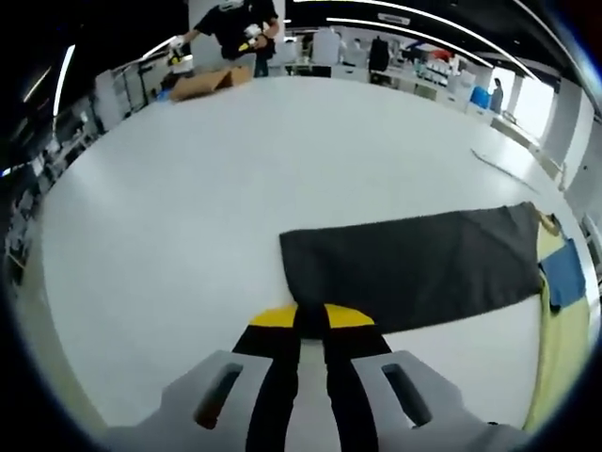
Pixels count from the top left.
Which sits closer to the camera, point (141, 189) or point (146, 240), in this frame?
point (146, 240)
Which sits closer to the camera, point (311, 96) or point (159, 282), in this frame?
point (159, 282)
Which sits closer to the camera, point (355, 298) or point (258, 103), in this frame?
point (355, 298)
Let me know the depth of point (209, 309). Report lengths in inches.
5.2
how far is point (141, 189) from point (159, 282) in real life
Report lengths in inches.
7.7
